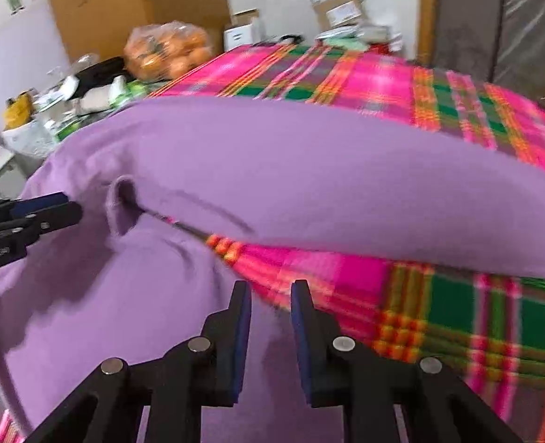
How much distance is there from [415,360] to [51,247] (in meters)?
0.315

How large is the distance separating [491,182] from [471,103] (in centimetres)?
18.9

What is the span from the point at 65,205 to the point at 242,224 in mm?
142

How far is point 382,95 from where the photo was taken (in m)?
0.336

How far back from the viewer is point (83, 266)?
0.673 ft

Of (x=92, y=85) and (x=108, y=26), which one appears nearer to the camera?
(x=92, y=85)

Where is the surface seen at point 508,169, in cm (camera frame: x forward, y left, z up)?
(22.0, -24.4, 5.2)

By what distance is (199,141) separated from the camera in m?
0.292

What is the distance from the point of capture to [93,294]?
7.38 inches

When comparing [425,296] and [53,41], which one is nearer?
[425,296]

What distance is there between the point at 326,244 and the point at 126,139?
282 millimetres

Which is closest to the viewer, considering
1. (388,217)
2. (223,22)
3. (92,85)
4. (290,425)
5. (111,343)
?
(290,425)

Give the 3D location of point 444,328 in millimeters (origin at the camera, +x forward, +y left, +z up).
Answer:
(145, -105, -66)

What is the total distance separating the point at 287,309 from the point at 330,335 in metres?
0.089

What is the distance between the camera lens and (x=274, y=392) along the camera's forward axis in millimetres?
137

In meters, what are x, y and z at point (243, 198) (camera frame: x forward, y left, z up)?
(0.229, 0.023, 0.018)

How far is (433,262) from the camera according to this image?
0.174 m

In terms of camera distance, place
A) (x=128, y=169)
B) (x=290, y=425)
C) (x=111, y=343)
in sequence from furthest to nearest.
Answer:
(x=128, y=169) > (x=111, y=343) > (x=290, y=425)

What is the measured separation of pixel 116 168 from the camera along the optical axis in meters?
0.285

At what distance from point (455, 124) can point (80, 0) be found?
1.604m

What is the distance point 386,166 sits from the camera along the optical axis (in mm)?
238

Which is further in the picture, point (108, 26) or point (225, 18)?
point (225, 18)

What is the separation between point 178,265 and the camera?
0.639 ft
